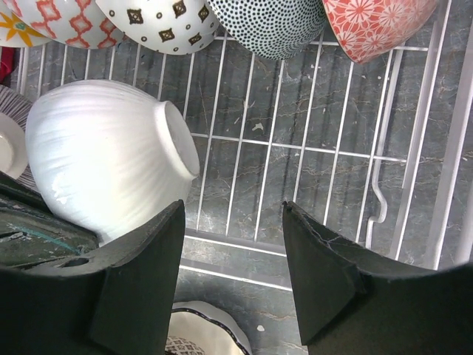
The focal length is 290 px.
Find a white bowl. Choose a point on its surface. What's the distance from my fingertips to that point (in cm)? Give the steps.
Where the fingertips would meet: at (232, 211), depth: about 14.9 cm
White bowl: at (103, 170), depth: about 14.8 cm
Ahead = object depth - fingertip depth = 14.8 - 14.9 = -0.1 cm
Right of the fingertips: about -6.6 cm
Down from the fingertips: about -2.1 cm
Distance = sqrt(ahead^2 + right^2 + down^2) = sqrt((-0.1)^2 + (-6.6)^2 + (-2.1)^2) = 6.9 cm
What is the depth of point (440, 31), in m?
0.25
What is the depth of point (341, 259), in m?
0.08
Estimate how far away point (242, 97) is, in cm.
28.7
